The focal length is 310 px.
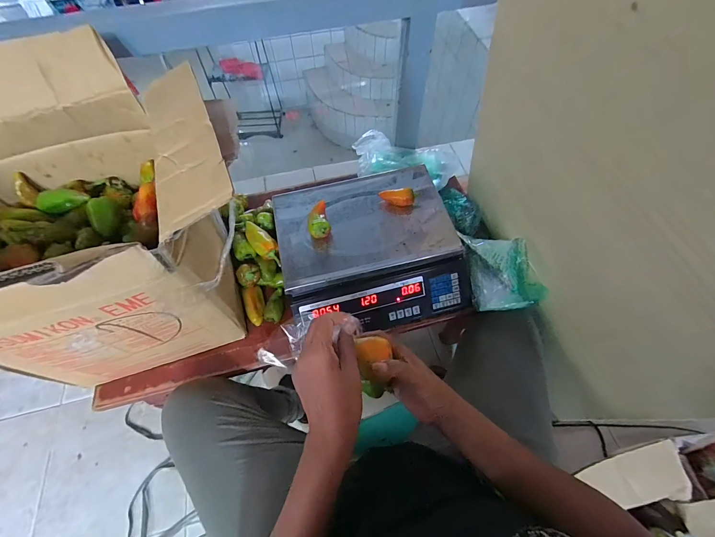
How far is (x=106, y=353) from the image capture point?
0.480 metres

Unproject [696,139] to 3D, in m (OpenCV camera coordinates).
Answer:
(0.266, -0.101, 0.241)

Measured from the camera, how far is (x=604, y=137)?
0.330 metres

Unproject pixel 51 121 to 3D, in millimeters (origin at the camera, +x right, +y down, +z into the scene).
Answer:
(-471, -226, 471)

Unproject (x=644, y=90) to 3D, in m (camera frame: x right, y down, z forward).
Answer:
(0.255, -0.158, 0.272)

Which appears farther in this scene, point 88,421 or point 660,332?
point 88,421

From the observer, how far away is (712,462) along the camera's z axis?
2.094ft

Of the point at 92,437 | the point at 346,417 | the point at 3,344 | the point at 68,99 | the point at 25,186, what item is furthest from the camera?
the point at 92,437

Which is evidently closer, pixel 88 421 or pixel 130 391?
pixel 130 391

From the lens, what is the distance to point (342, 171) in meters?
1.236

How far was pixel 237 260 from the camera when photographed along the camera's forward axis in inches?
24.67

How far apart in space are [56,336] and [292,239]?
35.7cm

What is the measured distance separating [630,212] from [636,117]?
0.090 metres

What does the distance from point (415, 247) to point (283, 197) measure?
29.6 cm

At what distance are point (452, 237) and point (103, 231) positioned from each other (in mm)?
596

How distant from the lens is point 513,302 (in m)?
0.571

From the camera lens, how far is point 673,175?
266 mm

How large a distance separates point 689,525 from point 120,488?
1331mm

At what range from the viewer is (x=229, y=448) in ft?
1.501

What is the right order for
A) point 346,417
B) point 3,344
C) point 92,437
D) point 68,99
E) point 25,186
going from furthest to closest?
1. point 92,437
2. point 25,186
3. point 68,99
4. point 3,344
5. point 346,417

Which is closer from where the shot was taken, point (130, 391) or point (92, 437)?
point (130, 391)

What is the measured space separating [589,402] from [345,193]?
57.6 centimetres

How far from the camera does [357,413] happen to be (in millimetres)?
316
